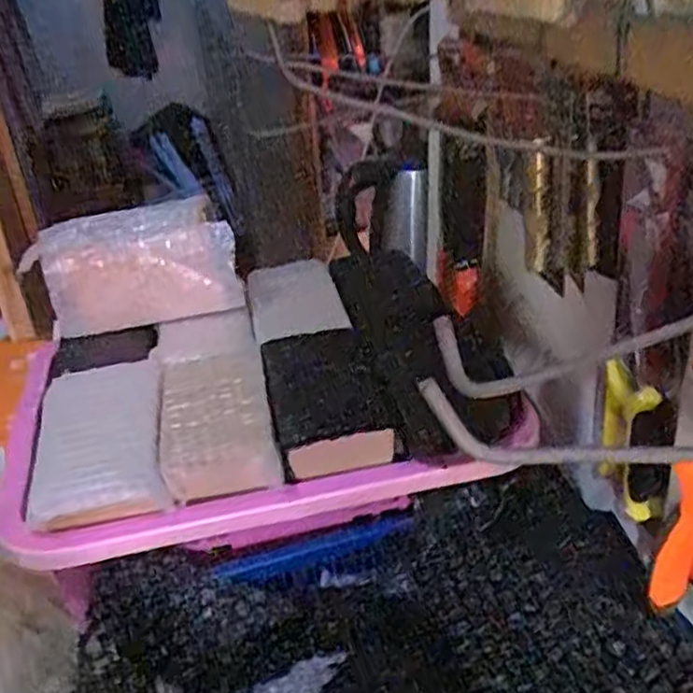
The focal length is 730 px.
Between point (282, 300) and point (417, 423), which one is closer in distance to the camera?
point (417, 423)

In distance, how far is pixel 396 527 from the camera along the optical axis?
551 mm

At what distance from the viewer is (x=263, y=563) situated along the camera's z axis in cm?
53.6

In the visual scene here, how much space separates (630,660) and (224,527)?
0.884ft

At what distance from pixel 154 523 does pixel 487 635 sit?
0.235m

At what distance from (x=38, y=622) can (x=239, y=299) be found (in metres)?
0.446

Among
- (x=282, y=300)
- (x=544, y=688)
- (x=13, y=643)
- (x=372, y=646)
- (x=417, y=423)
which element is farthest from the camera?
(x=13, y=643)

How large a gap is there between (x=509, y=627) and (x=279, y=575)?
0.560ft

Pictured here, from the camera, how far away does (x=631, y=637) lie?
1.365 feet

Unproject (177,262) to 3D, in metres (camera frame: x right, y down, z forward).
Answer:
(-0.147, -0.073, 0.633)

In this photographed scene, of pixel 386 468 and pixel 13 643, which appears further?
pixel 13 643

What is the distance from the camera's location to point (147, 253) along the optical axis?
2.070ft

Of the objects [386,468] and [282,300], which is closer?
[386,468]

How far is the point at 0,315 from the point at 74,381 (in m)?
1.355

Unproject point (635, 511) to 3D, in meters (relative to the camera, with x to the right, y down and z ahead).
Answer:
(0.183, 0.104, 0.459)

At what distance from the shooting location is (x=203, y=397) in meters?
0.559

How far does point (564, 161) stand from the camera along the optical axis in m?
0.462

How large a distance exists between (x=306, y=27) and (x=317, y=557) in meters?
0.371

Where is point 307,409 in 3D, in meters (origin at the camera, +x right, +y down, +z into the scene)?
(-0.028, 0.046, 0.532)

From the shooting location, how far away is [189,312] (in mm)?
661

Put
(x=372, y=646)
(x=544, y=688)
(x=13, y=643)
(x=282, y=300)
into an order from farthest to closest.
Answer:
(x=13, y=643) > (x=282, y=300) > (x=372, y=646) > (x=544, y=688)

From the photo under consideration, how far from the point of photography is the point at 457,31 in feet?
2.194

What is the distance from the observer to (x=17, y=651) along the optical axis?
2.668 ft
